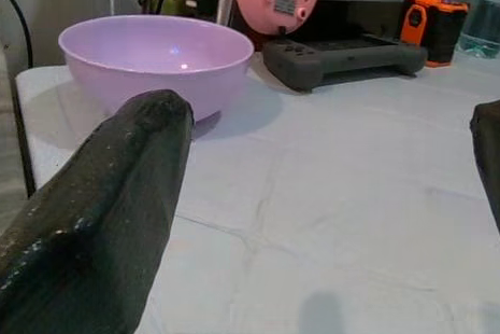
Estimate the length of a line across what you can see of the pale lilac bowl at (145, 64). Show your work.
Physical size ≈ 12.6 cm
Edge pixels: (65, 60), (246, 71)
Size in the image = √((246 - 65)² + (71 - 60)²) = 181 px
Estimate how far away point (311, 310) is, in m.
0.211
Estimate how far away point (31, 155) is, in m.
0.290
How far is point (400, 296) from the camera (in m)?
0.227
